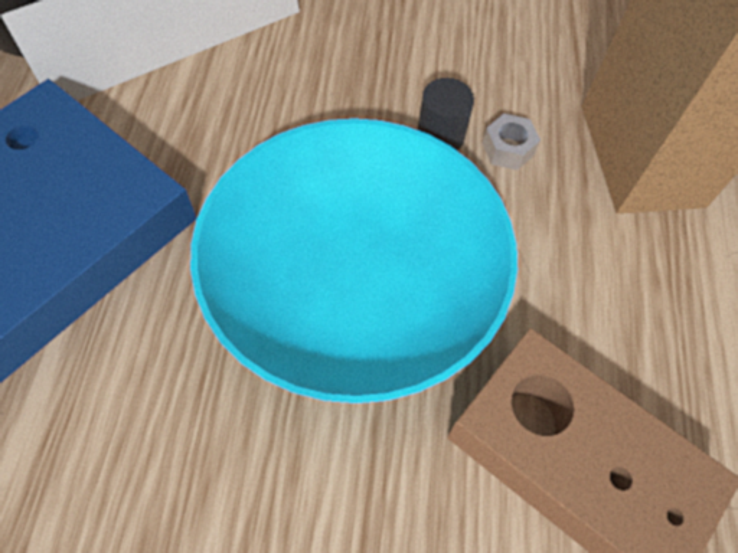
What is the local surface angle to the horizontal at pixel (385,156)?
47 deg
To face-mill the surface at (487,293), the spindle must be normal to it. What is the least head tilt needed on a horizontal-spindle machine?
40 deg
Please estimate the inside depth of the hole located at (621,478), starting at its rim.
0.7in
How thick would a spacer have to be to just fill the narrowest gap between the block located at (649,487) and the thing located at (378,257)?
0.4in
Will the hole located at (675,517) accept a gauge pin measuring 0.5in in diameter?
no
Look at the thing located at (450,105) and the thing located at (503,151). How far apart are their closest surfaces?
0.4in
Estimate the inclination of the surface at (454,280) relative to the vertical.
61 deg
